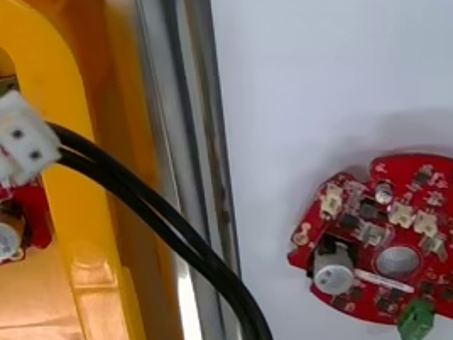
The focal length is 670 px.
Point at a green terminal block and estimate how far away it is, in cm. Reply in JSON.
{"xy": [416, 322], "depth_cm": 28.2}
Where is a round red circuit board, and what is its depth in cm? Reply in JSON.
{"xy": [399, 235], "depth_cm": 26.9}
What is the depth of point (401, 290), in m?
0.29
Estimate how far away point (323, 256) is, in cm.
26.3
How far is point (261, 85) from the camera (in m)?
0.25
